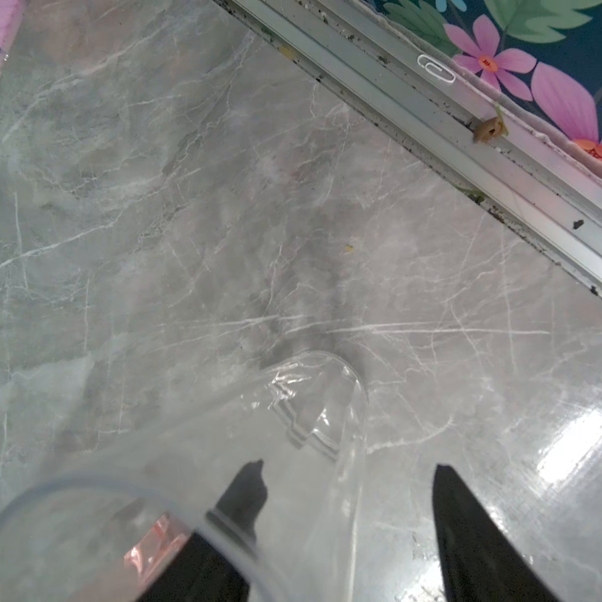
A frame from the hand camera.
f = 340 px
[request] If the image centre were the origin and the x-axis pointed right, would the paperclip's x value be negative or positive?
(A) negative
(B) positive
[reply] B
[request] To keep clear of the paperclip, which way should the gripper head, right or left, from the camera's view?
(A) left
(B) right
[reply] A
